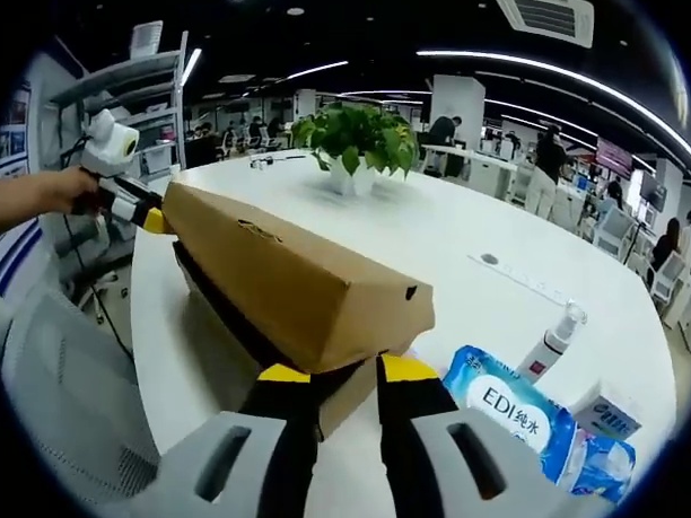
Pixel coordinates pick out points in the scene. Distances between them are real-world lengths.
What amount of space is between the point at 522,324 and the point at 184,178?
4.707ft

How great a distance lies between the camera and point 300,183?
81.7cm

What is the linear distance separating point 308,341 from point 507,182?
11.138 ft

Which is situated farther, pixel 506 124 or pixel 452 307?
pixel 506 124

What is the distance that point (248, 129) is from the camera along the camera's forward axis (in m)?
5.152

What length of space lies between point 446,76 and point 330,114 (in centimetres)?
561.8

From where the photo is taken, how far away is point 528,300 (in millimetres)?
319

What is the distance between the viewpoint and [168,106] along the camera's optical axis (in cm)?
200.9

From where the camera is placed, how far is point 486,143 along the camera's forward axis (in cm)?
409.2

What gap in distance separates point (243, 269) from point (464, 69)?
597.9cm

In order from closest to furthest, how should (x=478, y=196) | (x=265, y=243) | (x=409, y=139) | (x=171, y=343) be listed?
1. (x=265, y=243)
2. (x=171, y=343)
3. (x=409, y=139)
4. (x=478, y=196)

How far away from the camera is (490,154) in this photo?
13.116ft

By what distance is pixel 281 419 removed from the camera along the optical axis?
6.2 centimetres

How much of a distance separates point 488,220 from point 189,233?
0.716 meters

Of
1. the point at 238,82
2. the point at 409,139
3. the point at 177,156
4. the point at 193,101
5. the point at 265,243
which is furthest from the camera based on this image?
the point at 238,82

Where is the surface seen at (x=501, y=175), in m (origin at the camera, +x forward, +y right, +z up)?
(2.402, 1.975, 1.045)

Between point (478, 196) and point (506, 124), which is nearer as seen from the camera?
point (478, 196)

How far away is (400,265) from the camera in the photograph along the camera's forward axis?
15.79 inches

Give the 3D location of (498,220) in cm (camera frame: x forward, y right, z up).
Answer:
(62.0, 47.2, 11.6)

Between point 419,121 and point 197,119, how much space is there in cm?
584.6

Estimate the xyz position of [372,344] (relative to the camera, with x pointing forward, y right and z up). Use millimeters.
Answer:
(105, 12, -40)

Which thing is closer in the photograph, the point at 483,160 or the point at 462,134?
the point at 483,160

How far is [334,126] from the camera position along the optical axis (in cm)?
54.2
